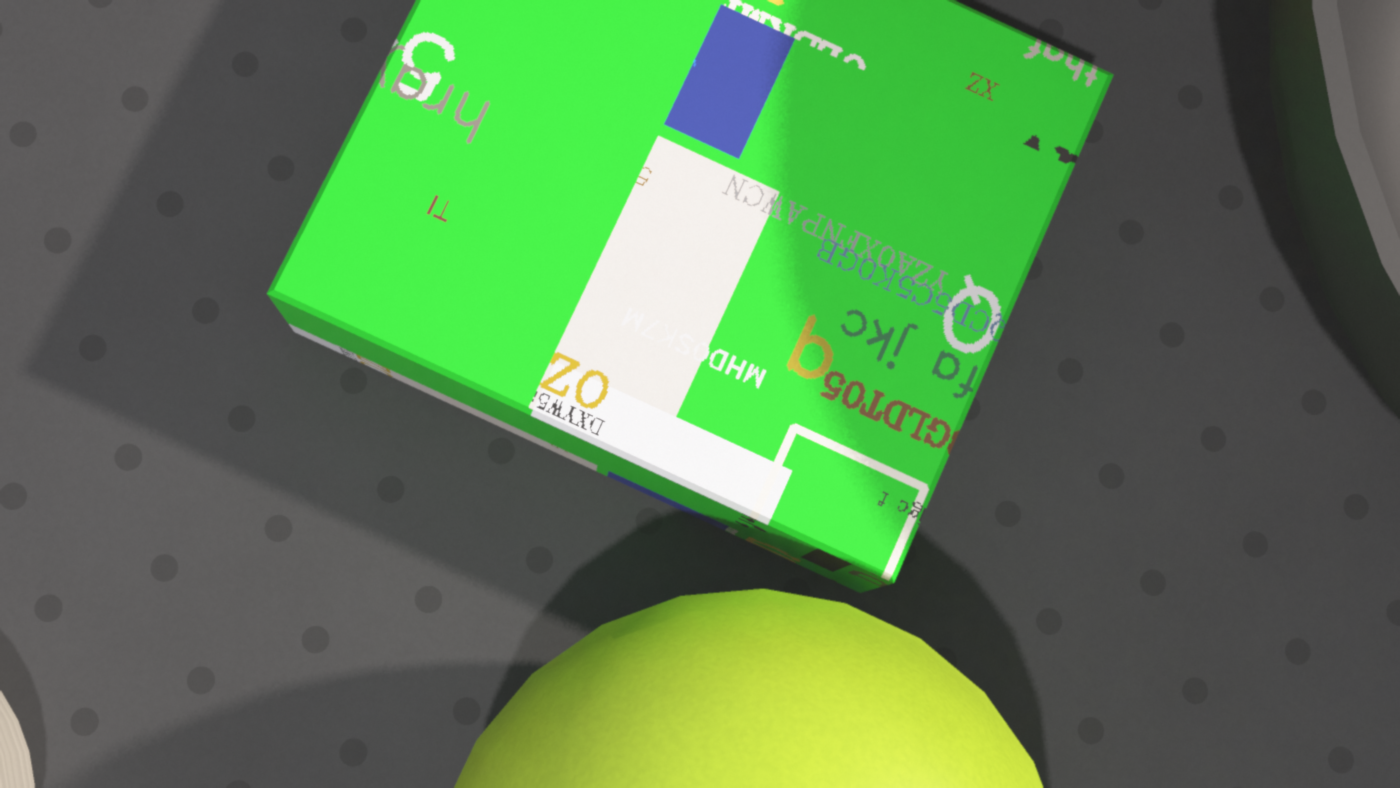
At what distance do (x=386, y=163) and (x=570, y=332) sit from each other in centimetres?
3.4

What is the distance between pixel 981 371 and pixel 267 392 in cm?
10.4

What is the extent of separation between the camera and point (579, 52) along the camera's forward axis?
0.851ft

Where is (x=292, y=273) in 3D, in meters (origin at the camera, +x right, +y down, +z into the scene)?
(-0.054, -0.016, 0.252)

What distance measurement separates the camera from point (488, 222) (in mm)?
255

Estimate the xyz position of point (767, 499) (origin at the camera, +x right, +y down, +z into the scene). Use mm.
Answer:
(9, 14, 252)

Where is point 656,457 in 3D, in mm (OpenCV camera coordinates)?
(-6, 8, 252)

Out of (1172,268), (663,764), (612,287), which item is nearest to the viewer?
(663,764)

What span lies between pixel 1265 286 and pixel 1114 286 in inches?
0.94

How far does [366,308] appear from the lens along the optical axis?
252 mm

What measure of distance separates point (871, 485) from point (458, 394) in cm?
5.9

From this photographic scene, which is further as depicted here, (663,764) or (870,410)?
(870,410)

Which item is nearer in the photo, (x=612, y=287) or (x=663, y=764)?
(x=663, y=764)

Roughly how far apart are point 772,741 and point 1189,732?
98 mm

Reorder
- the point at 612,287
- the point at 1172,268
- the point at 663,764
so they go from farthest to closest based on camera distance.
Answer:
1. the point at 1172,268
2. the point at 612,287
3. the point at 663,764

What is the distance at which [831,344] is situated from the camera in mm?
256

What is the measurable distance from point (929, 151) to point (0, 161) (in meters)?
0.137

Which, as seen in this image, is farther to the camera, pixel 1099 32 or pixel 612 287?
pixel 1099 32

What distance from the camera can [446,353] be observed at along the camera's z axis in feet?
0.825

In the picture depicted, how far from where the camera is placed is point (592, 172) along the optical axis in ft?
0.843

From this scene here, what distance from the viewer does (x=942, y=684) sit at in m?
0.224

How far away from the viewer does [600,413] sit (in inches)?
9.92

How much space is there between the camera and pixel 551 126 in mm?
257
